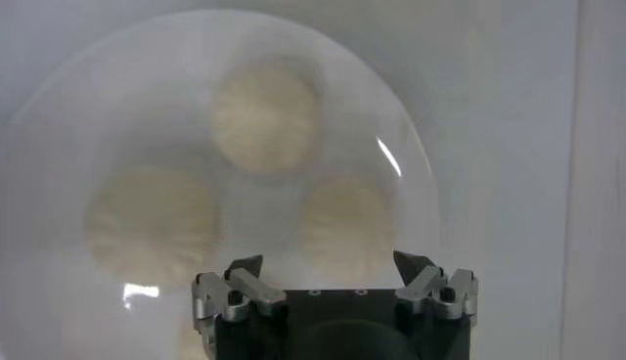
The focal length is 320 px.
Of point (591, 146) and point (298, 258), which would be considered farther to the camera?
point (591, 146)

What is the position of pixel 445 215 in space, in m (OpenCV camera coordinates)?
(0.122, 0.028, 0.302)

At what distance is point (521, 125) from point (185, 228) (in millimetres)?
336

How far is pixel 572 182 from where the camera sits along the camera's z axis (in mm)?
346

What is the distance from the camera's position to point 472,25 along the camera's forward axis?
12.37 inches

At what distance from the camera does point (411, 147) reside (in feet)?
0.866

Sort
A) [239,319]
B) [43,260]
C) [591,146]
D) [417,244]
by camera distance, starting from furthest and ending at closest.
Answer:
[591,146] > [417,244] > [43,260] > [239,319]

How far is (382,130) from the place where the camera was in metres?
0.264

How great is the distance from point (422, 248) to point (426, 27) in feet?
0.666

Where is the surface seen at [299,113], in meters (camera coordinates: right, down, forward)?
(-0.012, -0.057, 0.257)

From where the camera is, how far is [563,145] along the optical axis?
346mm

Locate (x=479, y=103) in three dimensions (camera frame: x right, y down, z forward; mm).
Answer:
(162, -81, 315)

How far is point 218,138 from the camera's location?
0.240 meters

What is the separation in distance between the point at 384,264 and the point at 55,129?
25.3cm

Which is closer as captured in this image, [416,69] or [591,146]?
[416,69]

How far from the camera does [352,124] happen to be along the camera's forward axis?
0.866 ft

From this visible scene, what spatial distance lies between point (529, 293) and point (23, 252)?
0.433 meters

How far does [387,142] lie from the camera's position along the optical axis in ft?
0.871

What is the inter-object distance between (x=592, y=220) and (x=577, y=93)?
13.9 cm

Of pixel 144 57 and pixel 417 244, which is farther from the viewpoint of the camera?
pixel 417 244

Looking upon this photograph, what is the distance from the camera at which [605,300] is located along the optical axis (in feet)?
1.118

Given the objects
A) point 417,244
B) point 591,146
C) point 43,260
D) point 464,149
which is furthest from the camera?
point 591,146

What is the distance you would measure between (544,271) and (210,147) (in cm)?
35.7
